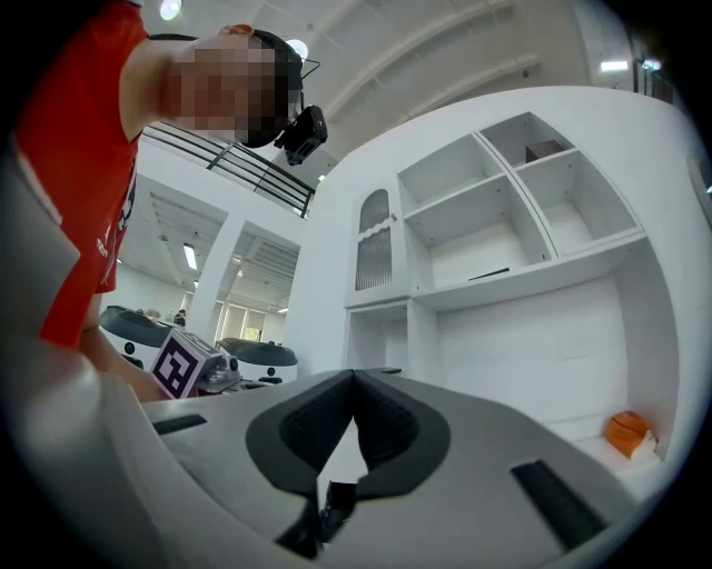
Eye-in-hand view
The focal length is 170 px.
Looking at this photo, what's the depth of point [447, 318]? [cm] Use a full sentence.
Judging by eye, point [447, 318] is 57.6 cm from the camera.
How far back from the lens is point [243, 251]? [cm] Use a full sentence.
Measured from the camera, point [243, 251] is 223.9 cm away.
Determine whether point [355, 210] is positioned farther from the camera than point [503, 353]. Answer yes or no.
yes
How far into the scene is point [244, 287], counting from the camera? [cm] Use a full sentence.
Point [244, 287] appears at a camera distance of 374.3 cm.
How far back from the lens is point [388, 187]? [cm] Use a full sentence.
From the viewpoint of this photo, point [388, 187] is 68.4 cm away.
